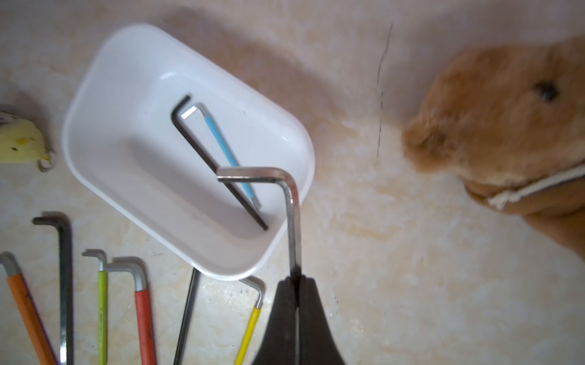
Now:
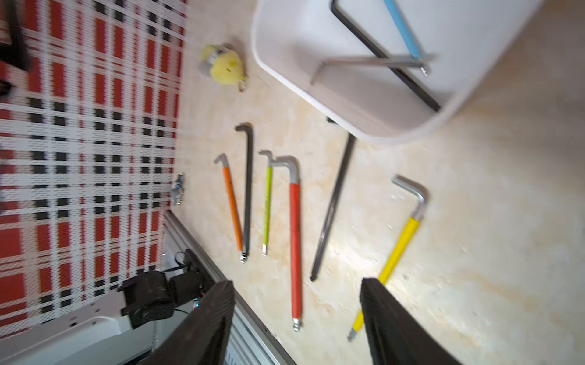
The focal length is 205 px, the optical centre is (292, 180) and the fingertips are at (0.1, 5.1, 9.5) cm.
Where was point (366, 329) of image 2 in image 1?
out of view
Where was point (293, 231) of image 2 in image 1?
[143, 342]
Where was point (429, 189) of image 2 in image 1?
[264, 282]
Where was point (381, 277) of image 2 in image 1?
[237, 360]
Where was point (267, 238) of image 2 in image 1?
[105, 358]
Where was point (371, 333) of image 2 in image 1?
out of view
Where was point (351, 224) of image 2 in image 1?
[209, 320]
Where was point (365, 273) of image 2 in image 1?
[224, 359]
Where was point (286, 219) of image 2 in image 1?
[132, 329]
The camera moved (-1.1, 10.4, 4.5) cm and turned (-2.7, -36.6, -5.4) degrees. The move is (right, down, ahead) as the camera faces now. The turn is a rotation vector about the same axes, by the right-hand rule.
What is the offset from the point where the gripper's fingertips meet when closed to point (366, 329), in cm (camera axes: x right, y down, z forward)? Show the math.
In image 1: out of view, so can't triangulate
Depth by eye ≈ 8.3 cm
Right of the camera ≈ 3.0 cm
Down from the camera ≈ 5.7 cm
Offset = (right, down, depth) − fingertips = (3.0, 5.7, 8.3) − (0.1, 5.1, 9.5) = (2.9, 0.6, -1.2) cm
If I closed now, would that point be between the fingertips? maybe
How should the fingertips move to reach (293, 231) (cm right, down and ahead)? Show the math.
In image 1: (143, 342)
Lens distortion: small, but non-square pixels can throw off triangulation
Depth by eye ≈ 29.2 cm
Right of the camera ≈ 0.1 cm
Down from the camera ≈ 6.7 cm
Offset = (right, down, depth) − fingertips = (0.1, 6.7, 29.2) − (0.1, 5.1, 9.5) = (0.0, 1.6, 19.7) cm
If I closed now, would that point be between the fingertips? no
